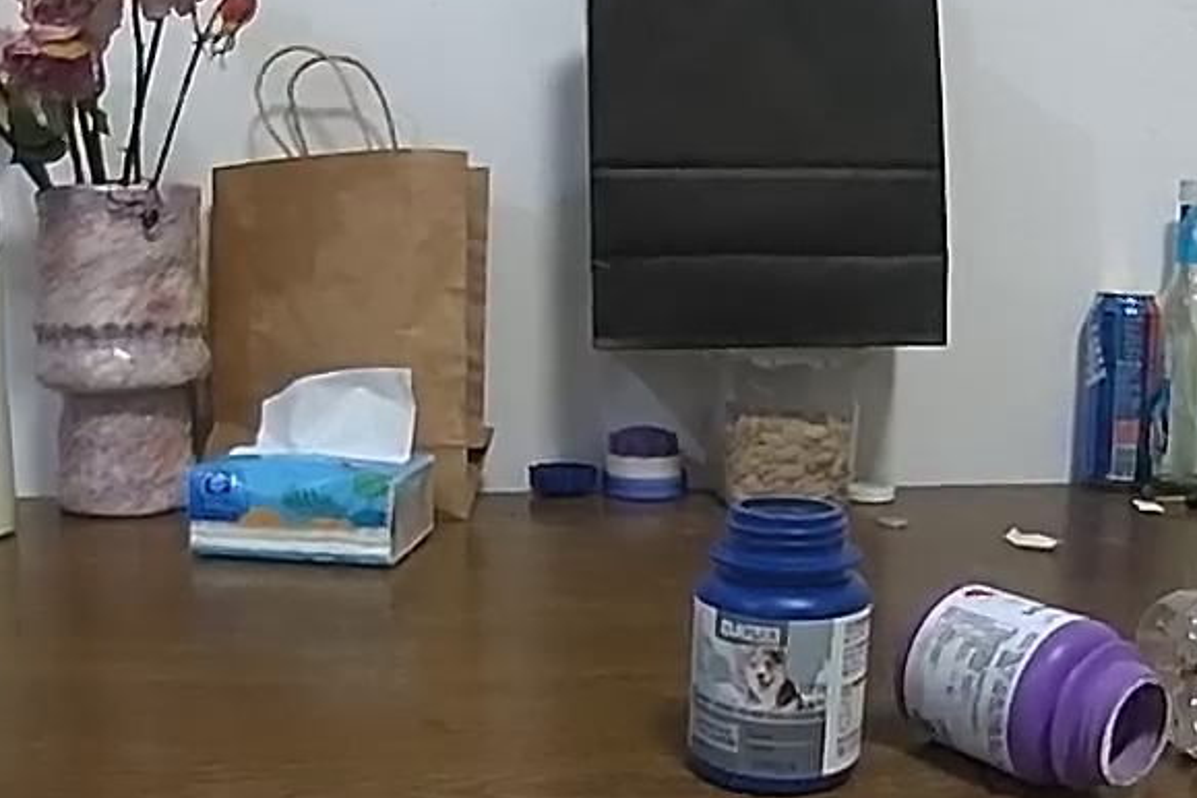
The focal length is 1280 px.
<question>Moving the blue jar only sideways to close the gap with the purple bottle at x=1018, y=683, does it go right or left?</question>
<answer>right</answer>
<question>If the purple bottle at x=1018, y=683 were in the middle of the frame, which direction, left or right, would the camera turn to put the blue jar there instead?</question>
<answer>left</answer>
